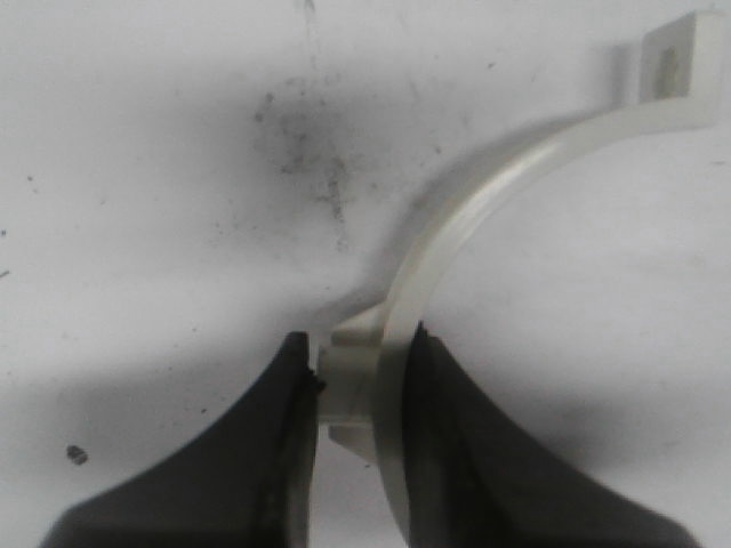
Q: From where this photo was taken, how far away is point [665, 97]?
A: About 12.6 centimetres
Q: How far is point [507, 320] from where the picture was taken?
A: About 13.9 centimetres
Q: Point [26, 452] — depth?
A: About 13.0 centimetres
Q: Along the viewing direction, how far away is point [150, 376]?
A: About 13.1 centimetres
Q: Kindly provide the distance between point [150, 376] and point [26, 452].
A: About 3.3 centimetres
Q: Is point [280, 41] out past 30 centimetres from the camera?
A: No
